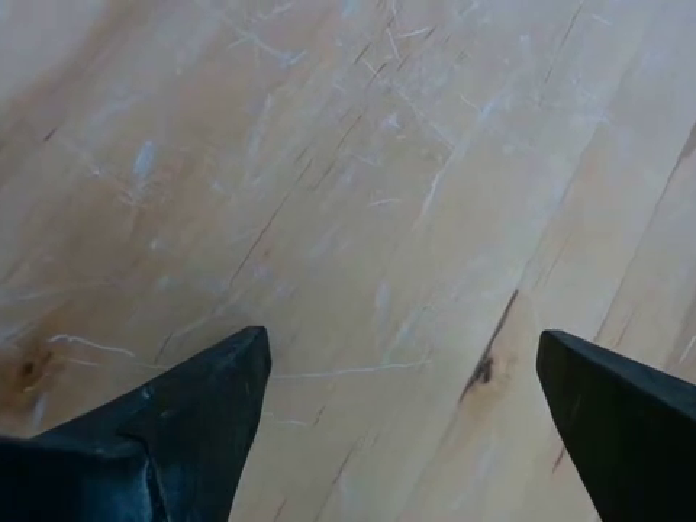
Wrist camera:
how far point (524, 448) from point (65, 405)
(Unit: cm)
Answer:
About 13 centimetres
depth from camera for point (65, 405)
(Unit: cm)
Answer:
About 9 centimetres
Which is the more distant of point (387, 387) and point (524, 448)?
Answer:
Point (524, 448)
Could you work out the distance between point (354, 141) and point (196, 306) (cm)?
Answer:
About 5 centimetres
Camera distance of point (196, 306) (cm)?
Answer:
About 10 centimetres
